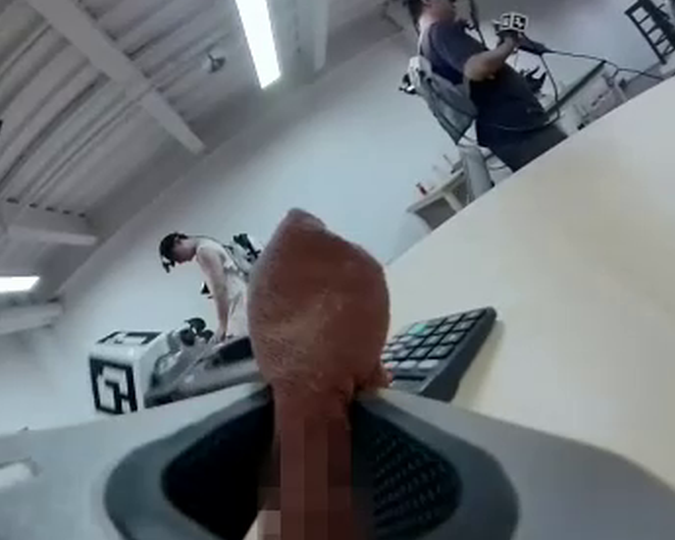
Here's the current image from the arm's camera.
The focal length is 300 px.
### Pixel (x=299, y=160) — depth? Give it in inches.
129.0 inches.

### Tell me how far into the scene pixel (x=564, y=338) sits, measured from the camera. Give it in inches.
7.5 inches.

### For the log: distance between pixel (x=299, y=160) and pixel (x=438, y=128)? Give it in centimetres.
178.9 centimetres.

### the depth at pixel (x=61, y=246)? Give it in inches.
119.2 inches.

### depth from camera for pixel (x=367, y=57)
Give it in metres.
3.273 metres.

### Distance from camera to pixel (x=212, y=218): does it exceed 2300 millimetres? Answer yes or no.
Yes.

